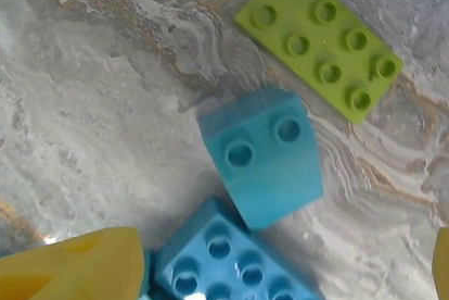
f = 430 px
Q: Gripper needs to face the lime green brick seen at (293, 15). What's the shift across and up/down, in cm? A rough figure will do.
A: right 0, then up 3
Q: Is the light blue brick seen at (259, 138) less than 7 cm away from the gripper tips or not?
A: Yes.
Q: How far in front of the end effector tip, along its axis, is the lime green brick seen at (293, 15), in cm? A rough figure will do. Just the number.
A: 8
